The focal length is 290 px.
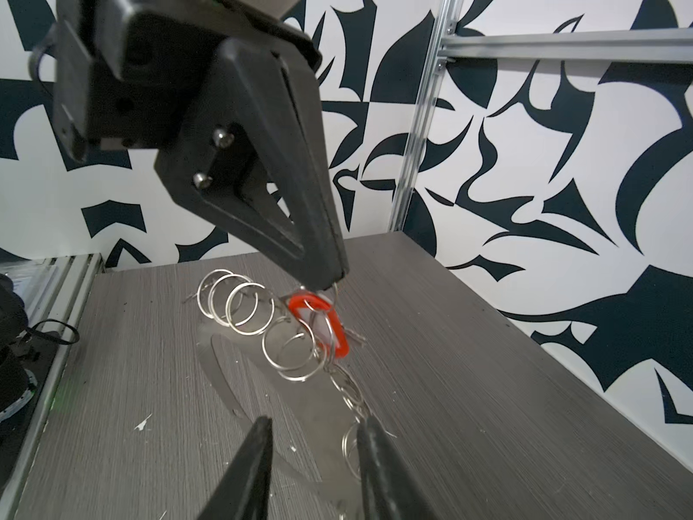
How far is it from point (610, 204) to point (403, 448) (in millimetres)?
441

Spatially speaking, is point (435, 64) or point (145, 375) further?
point (435, 64)

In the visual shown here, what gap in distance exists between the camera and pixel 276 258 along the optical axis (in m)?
0.116

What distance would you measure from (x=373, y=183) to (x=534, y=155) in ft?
1.160

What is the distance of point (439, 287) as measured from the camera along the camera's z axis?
632 mm

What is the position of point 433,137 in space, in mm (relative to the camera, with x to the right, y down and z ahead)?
(206, -279, 735)

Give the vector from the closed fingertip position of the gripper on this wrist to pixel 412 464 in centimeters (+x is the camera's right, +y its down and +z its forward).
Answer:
(8.3, 16.6, 24.4)

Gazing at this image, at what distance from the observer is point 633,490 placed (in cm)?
36.4

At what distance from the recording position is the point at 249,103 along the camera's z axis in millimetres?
89

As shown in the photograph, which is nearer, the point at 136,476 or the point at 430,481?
the point at 136,476

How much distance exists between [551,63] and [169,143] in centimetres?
61.2

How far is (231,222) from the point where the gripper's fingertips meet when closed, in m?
0.079

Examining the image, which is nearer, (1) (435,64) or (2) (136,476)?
(2) (136,476)

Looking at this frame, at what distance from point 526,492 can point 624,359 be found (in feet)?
0.875

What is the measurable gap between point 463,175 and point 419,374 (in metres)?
0.434

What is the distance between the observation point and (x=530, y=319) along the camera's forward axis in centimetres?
57.9

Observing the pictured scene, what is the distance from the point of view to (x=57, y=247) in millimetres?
512

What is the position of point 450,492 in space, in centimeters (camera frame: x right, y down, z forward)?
(11.0, 23.3, 32.2)

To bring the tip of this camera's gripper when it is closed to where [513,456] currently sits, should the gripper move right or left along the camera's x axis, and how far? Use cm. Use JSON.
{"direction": "right", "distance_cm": 20.8}

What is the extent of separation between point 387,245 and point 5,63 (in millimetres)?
734

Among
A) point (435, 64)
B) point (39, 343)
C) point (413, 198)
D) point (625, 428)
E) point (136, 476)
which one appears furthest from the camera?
point (413, 198)

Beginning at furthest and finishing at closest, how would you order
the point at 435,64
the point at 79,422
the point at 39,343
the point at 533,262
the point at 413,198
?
1. the point at 413,198
2. the point at 435,64
3. the point at 533,262
4. the point at 39,343
5. the point at 79,422

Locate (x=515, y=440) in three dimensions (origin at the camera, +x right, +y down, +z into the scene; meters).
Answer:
(0.208, 0.212, 0.384)

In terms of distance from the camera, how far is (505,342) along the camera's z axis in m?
0.527

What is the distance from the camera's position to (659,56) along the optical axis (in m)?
0.384

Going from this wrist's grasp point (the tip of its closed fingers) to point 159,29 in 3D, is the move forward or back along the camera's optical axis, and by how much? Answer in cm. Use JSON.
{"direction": "back", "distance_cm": 2.1}

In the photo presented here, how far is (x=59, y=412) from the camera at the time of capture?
0.308m
